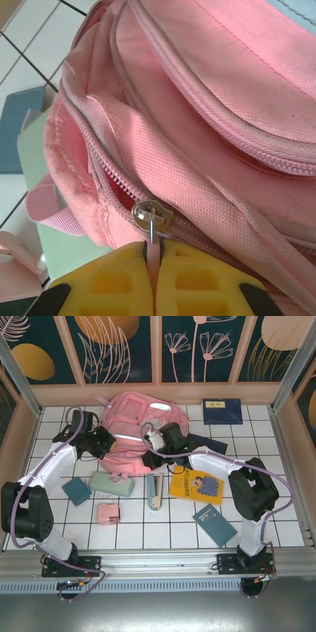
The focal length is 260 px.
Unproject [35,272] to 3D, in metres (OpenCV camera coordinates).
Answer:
(-0.120, 0.113, 0.247)

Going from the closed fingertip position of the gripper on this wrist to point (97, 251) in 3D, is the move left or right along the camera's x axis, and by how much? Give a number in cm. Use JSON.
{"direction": "left", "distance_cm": 4.1}

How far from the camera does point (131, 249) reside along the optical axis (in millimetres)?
82

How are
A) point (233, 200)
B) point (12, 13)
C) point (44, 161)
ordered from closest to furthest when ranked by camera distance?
point (233, 200) < point (44, 161) < point (12, 13)

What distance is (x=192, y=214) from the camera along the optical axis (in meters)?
0.097

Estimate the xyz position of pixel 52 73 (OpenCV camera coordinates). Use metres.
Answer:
(-0.140, -0.111, 0.340)

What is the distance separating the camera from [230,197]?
0.315 feet

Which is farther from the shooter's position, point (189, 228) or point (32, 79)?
point (32, 79)

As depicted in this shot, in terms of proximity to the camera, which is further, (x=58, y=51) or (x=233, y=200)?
(x=58, y=51)

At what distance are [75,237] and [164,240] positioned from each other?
127 mm

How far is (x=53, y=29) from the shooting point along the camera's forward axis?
1.214 ft

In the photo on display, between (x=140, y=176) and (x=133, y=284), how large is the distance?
4.9 centimetres

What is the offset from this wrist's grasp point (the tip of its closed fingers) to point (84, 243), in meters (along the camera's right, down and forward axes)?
(-0.053, 0.028, 0.096)

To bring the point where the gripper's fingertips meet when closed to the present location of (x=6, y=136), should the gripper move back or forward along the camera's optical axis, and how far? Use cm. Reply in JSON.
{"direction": "forward", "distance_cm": 22.2}

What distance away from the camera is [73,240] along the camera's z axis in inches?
7.56

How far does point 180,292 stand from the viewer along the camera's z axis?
60mm

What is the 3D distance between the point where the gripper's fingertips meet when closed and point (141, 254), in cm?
1.6

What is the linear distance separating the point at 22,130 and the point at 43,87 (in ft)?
0.268

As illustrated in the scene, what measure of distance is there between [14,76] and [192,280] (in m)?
0.417

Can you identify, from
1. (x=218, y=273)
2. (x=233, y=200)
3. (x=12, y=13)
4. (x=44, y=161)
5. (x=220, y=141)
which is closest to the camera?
(x=218, y=273)

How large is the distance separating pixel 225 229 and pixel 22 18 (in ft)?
1.602

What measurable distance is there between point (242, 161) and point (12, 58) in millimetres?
421

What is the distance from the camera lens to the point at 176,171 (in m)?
0.101

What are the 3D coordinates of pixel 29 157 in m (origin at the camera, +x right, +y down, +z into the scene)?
(-0.124, 0.000, 0.246)

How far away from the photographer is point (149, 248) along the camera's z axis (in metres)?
0.080

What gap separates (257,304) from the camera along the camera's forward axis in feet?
0.179
